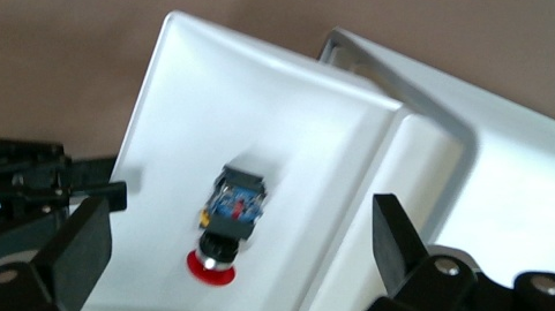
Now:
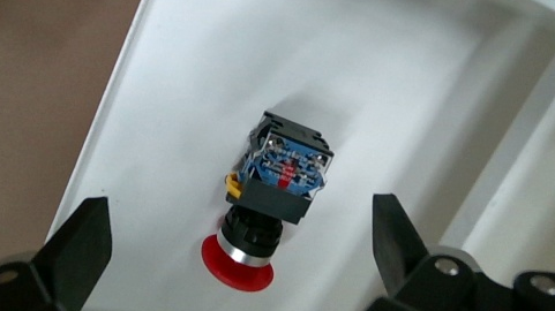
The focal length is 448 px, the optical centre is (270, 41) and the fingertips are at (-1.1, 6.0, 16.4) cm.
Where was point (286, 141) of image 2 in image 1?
[235, 187]
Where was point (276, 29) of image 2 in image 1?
[228, 112]
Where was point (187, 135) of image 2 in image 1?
[173, 185]
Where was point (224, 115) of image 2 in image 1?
[198, 169]
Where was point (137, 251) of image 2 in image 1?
[144, 264]
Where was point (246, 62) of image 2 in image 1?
[210, 134]
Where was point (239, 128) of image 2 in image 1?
[208, 177]
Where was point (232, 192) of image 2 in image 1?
[203, 222]
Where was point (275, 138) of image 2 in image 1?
[228, 186]
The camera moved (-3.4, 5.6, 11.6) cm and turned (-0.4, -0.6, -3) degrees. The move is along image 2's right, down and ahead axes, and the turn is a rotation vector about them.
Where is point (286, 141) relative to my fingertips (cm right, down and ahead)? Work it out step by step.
In image 1: (235, 187)
Lens distortion: small
Without the rotation = (235, 187) rotated by (0.4, 0.6, 3) degrees = (232, 182)
Shift in x = 232 − 286 = -54 px
Pixels from centre = 232 − 270 = -38 px
Depth = (focal length × move right − pixels from centre × move ahead) / shift = (448 × (-3.4) − (-38) × 11.6) / (-54) = (-1523.2 − (-440.8)) / (-54) = -1082.4 / (-54) = 20.0 cm
Right of the camera = (x − centre x) × depth / focal length = (286 − 270) × 20.0 / 448 = 0.7 cm
Down from the camera = (y − centre y) × depth / focal length = (141 − 41) × 20.0 / 448 = 4.5 cm
From the fingertips = (right, down, depth) − fingertips = (0.7, 4.5, 20.0) − (-1.1, 6.0, 16.4) = (1.8, -1.5, 3.6) cm
Between the fingers? no
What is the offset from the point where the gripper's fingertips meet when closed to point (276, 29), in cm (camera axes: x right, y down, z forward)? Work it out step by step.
In image 1: (228, 112)
Lens distortion: small
Without the rotation = (228, 112) rotated by (0.4, 0.6, 3) degrees = (229, 107)
Shift in y = 107 − 29 = 78 px
Pixels from centre = 107 − 41 = 66 px
Depth = (focal length × move down − pixels from centre × move ahead) / shift = (448 × 5.6 − 66 × 11.6) / 78 = (2508.8 − 765.6) / 78 = 1743.2 / 78 = 22.3 cm
Right of the camera = (x − centre x) × depth / focal length = (276 − 270) × 22.3 / 448 = 0.3 cm
Down from the camera = (y − centre y) × depth / focal length = (29 − 41) × 22.3 / 448 = -0.6 cm
From the fingertips = (right, down, depth) − fingertips = (0.3, -0.6, 22.3) − (-1.1, 6.0, 16.4) = (1.4, -6.6, 5.9) cm
Between the fingers? no
